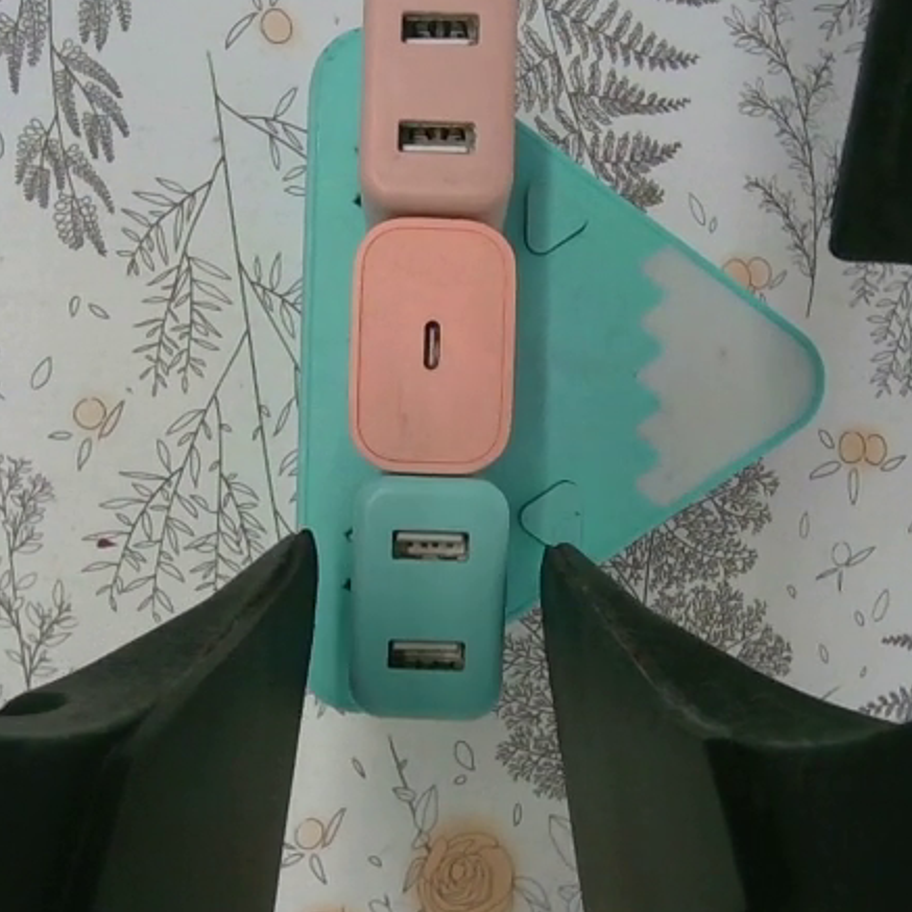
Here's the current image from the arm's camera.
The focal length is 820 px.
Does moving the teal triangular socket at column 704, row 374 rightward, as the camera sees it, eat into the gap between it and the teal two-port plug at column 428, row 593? no
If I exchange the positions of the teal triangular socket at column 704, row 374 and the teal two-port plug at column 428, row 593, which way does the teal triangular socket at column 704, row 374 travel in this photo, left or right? left
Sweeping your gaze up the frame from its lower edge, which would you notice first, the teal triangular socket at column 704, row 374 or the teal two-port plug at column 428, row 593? the teal two-port plug
